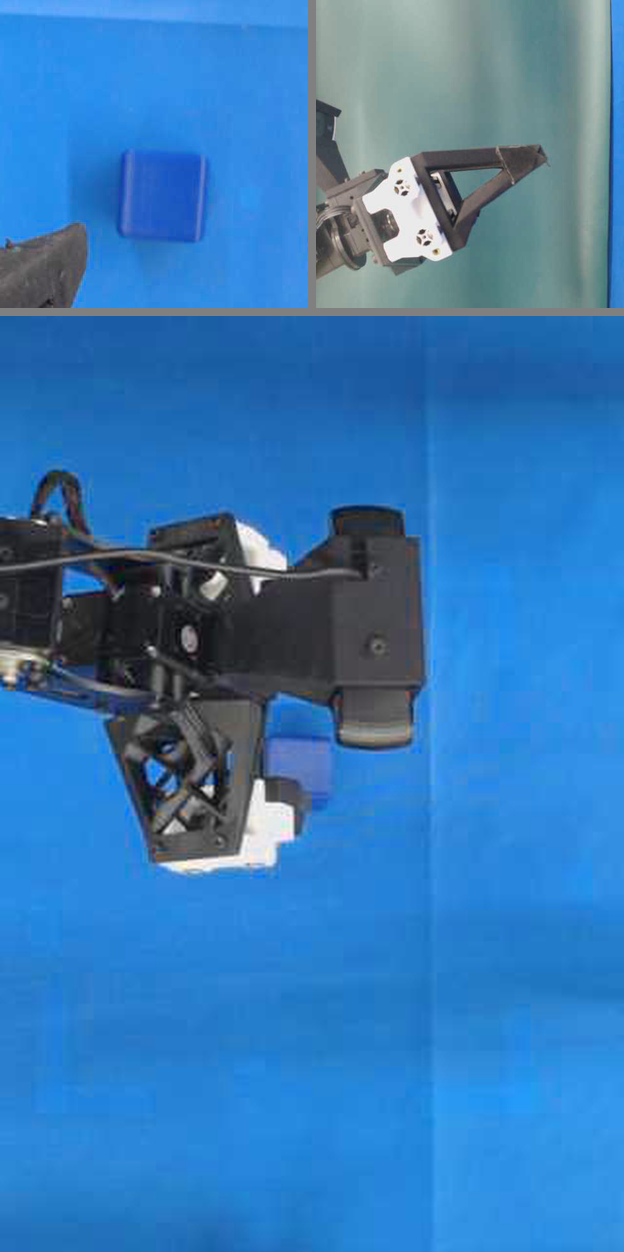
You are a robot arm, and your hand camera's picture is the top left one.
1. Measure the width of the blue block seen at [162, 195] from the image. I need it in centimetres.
About 4.0 centimetres.
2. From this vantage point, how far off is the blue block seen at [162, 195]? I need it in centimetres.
About 29.8 centimetres.
